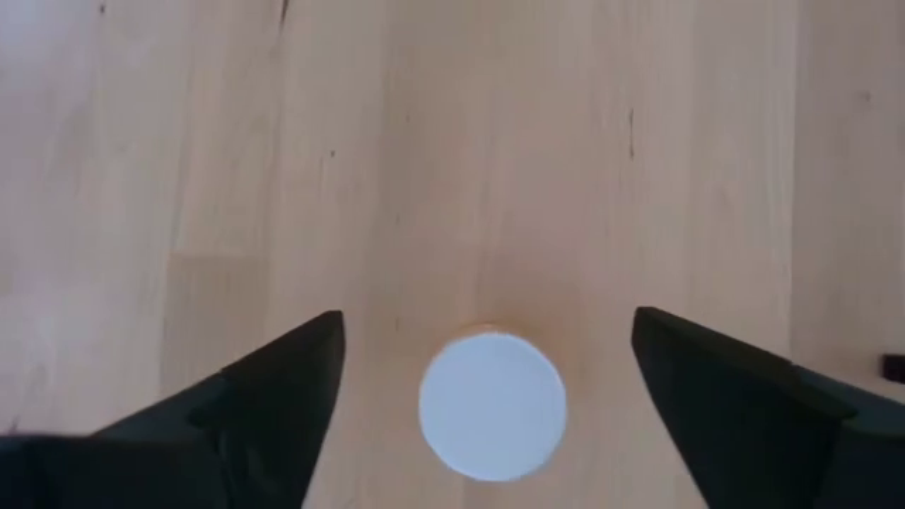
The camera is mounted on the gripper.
depth from camera for the orange medicine bottle
In centimetres, please. Answer in JSON. Answer: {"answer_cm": 13.9}
Need the vertical delta between the gripper's pointing axis and the orange medicine bottle in end-effector coordinates. In centimetres, please. Answer in JSON. Positive means up. Answer: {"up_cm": -3.7}
